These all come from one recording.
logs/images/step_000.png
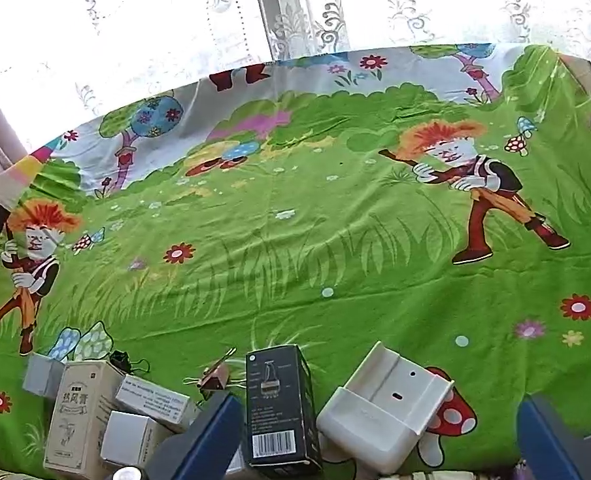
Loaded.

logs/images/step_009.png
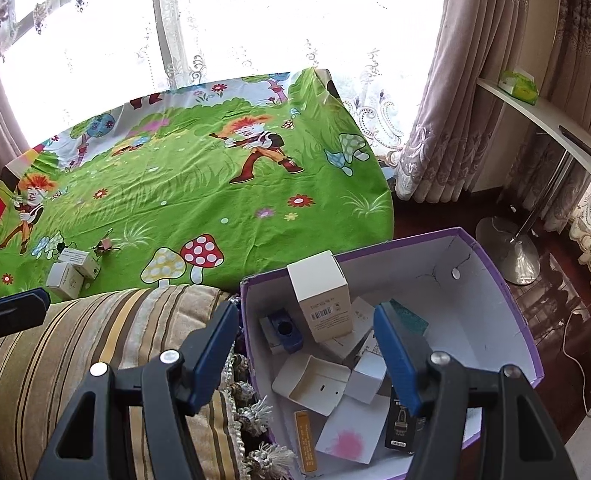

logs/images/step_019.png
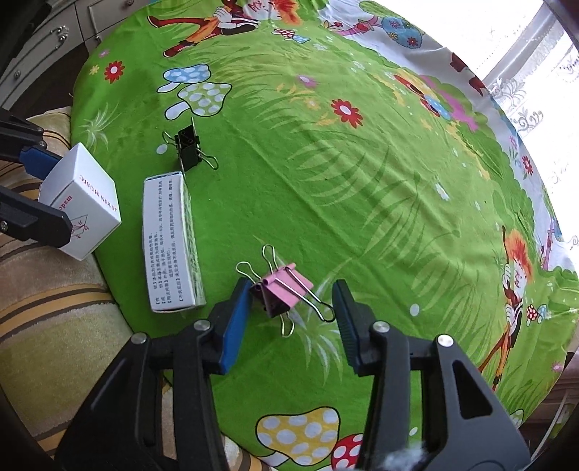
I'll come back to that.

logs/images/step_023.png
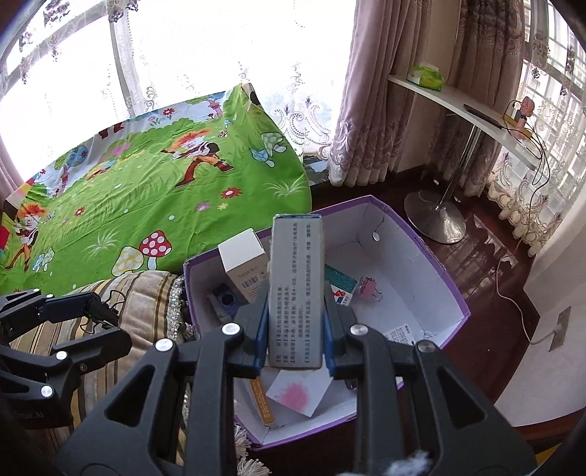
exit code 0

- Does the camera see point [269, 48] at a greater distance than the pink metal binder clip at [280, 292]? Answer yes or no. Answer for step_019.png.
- Yes
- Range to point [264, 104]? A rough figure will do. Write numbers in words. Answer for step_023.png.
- Eighty-two centimetres
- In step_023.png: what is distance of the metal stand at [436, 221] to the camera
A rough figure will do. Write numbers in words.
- One hundred twelve centimetres
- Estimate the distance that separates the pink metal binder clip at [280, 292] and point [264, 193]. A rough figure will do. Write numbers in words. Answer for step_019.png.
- Seven centimetres
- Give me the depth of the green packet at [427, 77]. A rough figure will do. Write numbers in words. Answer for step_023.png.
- Sixty-two centimetres
